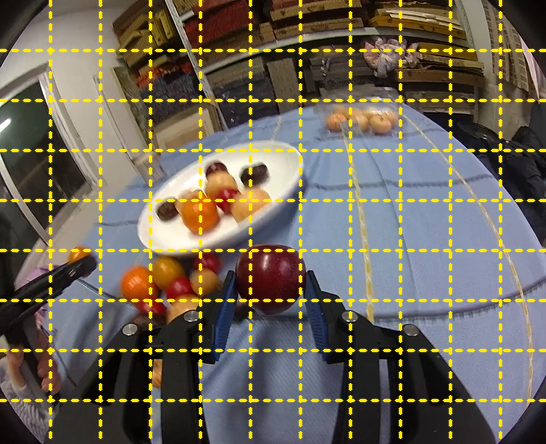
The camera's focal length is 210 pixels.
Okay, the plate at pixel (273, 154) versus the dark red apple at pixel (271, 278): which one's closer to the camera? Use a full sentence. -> Looking at the plate at pixel (273, 154) and the dark red apple at pixel (271, 278), the camera sits closer to the dark red apple.
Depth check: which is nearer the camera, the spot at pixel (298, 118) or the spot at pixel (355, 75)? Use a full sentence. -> Between the spot at pixel (298, 118) and the spot at pixel (355, 75), the one more in the foreground is the spot at pixel (298, 118).
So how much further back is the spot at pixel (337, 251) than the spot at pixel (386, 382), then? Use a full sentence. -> The depth offset of the spot at pixel (337, 251) relative to the spot at pixel (386, 382) is 9.1 cm.
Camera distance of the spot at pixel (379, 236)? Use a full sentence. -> The distance between the lens and the spot at pixel (379, 236) is 18.2 cm.
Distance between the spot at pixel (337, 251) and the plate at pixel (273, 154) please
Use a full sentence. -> A string stretched from the spot at pixel (337, 251) to the plate at pixel (273, 154) would measure 20.4 cm.
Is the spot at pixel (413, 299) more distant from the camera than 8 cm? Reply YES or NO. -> YES
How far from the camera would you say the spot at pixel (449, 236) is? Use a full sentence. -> The z-distance from the camera to the spot at pixel (449, 236) is 14.7 cm.
